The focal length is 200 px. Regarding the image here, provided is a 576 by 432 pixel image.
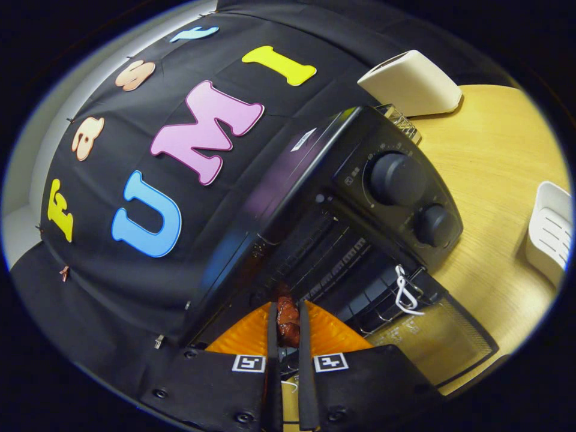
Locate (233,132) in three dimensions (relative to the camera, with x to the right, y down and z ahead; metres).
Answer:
(-0.174, -0.311, 0.569)

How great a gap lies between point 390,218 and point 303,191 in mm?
64

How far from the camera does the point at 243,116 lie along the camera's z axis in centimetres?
55.6

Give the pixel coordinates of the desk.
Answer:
[490,162]

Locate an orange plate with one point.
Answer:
(333,332)

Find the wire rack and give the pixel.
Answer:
(368, 302)

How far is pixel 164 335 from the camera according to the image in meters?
0.624

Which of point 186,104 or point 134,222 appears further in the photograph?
point 134,222

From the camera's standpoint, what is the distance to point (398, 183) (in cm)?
9.7

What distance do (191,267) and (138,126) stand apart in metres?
0.663

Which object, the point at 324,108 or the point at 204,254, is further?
the point at 204,254

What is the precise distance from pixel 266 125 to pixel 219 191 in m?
0.295

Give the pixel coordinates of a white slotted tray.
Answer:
(549, 231)

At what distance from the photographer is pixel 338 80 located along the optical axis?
54.7 centimetres

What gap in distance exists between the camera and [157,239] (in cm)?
61.2

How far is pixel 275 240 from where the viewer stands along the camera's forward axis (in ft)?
0.339

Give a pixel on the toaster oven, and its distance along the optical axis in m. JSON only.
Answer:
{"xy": [316, 179], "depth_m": 0.101}

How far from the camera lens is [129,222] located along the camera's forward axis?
0.572 m

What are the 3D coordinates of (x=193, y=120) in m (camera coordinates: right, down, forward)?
(-0.315, -0.372, 0.533)

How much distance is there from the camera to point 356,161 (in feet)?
0.331

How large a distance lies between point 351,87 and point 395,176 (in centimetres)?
72.9

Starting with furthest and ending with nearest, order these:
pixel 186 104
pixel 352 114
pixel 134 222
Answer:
pixel 134 222 > pixel 186 104 > pixel 352 114
